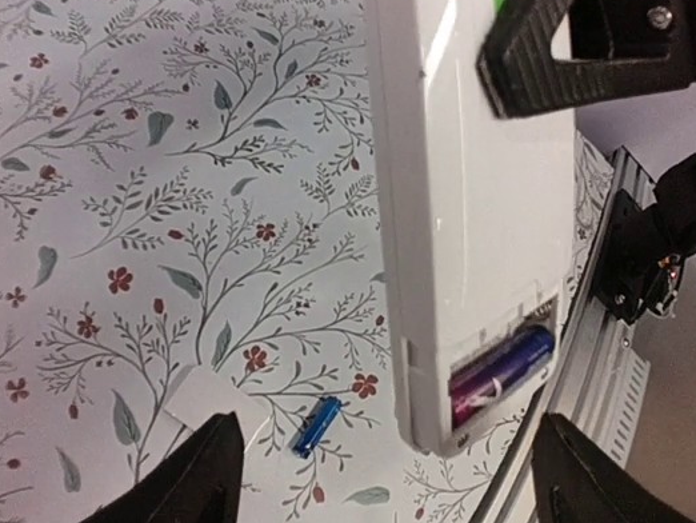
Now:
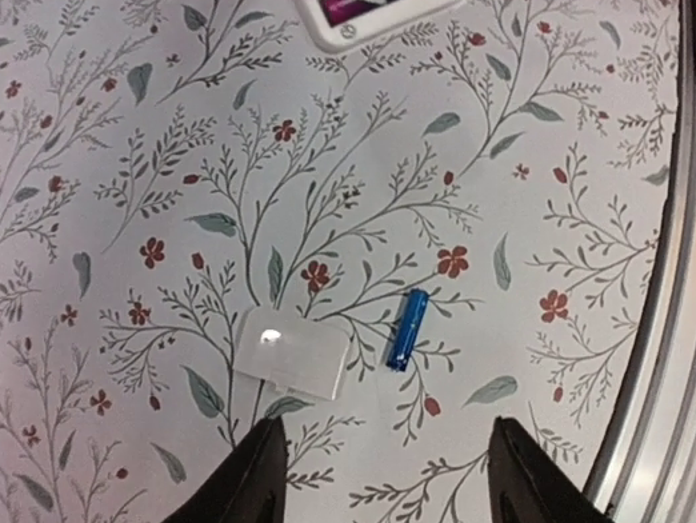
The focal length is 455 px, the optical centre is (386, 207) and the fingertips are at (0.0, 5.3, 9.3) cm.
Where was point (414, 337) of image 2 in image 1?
[322, 434]
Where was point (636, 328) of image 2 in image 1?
[490, 480]
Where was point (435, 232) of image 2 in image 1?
[358, 358]
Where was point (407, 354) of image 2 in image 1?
[313, 445]
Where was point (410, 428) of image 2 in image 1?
[295, 507]
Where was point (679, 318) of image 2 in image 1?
[524, 484]
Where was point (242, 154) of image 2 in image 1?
[225, 234]
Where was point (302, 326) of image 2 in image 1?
[231, 394]
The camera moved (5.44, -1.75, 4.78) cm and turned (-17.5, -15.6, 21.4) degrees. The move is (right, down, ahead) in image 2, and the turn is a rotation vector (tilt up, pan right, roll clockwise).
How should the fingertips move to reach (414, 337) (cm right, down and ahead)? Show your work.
Same point in image 1: (322, 434)
Lens distortion: noticeable, but triangulation still works here
Without the rotation = (322, 434) rotated by (17.5, 15.6, -21.4) degrees = (501, 269)
Shift in x = 501 - 414 = 87 px
Pixels from centre = 501 - 386 = 115 px
Depth = (focal length * move right - pixels from centre * move ahead) / shift = (455 * 5.44 - 115 * 4.78) / 87 = (2475.2 - 549.7) / 87 = 1925.5 / 87 = 22.1 cm
Right of the camera: about 1.4 cm
Down from the camera: about 6.5 cm
From the fingertips = (right, down, depth) - fingertips = (1.4, 6.5, 22.1) - (0.0, 5.3, 9.3) = (1.4, 1.2, 12.8) cm
Is that point where the fingertips would close? no
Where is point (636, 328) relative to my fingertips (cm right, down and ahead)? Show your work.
Same point in image 1: (490, 480)
Lens distortion: too large to triangulate
Estimated depth: about 23.5 cm
Right of the camera: about 14.8 cm
Down from the camera: about 7.2 cm
From the fingertips = (right, down, depth) - fingertips = (14.8, 7.2, 23.5) - (0.0, 5.3, 9.3) = (14.8, 1.9, 14.2) cm
Is that point where the fingertips would close? no
